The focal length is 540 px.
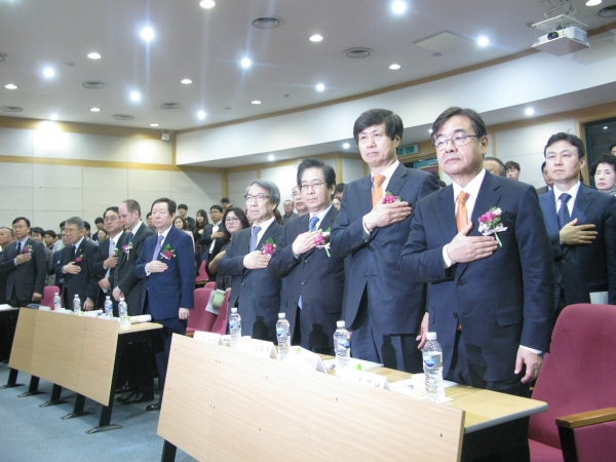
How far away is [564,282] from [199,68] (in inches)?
263

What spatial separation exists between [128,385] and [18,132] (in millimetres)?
8278

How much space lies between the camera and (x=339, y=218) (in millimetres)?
2480

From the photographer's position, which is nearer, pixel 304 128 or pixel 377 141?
pixel 377 141

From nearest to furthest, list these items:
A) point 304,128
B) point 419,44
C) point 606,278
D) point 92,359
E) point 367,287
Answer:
point 367,287 < point 606,278 < point 92,359 < point 419,44 < point 304,128

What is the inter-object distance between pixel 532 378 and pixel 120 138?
11.6 meters

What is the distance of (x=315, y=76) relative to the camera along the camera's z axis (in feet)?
27.9

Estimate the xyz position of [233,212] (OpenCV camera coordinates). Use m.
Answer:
(-0.63, -0.16, 4.55)

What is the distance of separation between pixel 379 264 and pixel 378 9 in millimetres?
4753

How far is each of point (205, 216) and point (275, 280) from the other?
6935 millimetres

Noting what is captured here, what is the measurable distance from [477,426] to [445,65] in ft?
24.6

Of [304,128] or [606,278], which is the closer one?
[606,278]

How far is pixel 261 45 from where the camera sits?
7199mm

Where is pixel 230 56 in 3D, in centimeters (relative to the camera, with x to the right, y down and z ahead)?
(-109, -246, 762)

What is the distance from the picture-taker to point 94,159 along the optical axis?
1165cm

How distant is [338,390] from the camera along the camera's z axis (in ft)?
5.28

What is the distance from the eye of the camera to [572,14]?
20.3 feet

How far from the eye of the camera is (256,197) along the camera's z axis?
3279mm

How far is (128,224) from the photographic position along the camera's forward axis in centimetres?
493

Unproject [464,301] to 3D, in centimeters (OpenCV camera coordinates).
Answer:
(53, 24, 183)

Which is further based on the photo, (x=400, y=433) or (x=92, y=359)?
(x=92, y=359)

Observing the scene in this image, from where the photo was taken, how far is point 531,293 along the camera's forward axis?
69.2 inches

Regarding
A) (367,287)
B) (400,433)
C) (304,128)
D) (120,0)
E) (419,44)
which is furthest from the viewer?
(304,128)
